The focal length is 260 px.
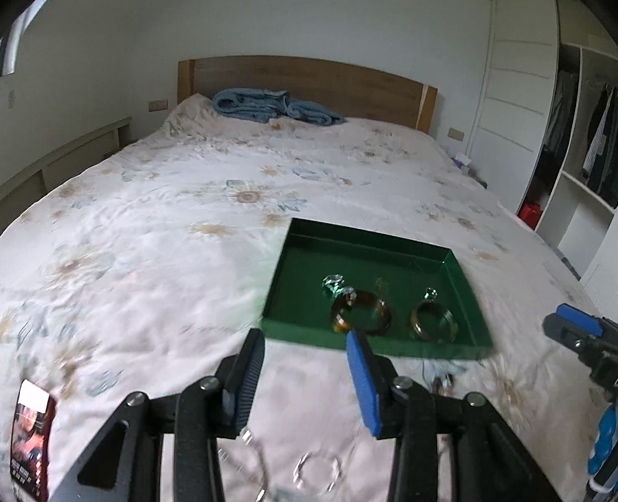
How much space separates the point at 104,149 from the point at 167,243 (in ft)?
5.255

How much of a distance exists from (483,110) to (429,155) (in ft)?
3.541

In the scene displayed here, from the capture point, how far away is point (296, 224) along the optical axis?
428 mm

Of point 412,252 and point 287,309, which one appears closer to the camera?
point 287,309

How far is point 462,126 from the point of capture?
5.555 ft

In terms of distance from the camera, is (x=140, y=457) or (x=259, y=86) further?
(x=259, y=86)

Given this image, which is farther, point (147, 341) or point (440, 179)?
point (440, 179)

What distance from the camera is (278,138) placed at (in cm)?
111.3

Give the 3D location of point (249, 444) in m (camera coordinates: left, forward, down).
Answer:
(0.053, 0.173, 0.170)

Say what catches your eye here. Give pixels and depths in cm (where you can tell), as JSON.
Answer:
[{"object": "red packet", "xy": [32, 432]}, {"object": "blue blanket", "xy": [268, 106], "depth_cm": 124.7}, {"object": "wardrobe", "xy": [559, 154]}, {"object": "green tray", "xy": [306, 247], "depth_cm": 41.5}, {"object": "watch", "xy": [333, 283], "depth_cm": 33.8}, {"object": "floral bedcover", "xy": [144, 245], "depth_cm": 36.8}]

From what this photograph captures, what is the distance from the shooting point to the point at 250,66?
134.7 centimetres

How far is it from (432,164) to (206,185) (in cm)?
106.6

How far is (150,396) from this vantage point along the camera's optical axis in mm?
187

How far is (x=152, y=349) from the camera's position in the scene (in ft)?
0.754

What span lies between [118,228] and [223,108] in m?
1.097

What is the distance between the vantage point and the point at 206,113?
120.1 cm

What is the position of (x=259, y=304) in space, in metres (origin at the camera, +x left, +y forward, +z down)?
(0.061, 0.305, 0.066)

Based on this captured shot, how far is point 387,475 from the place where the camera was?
156mm
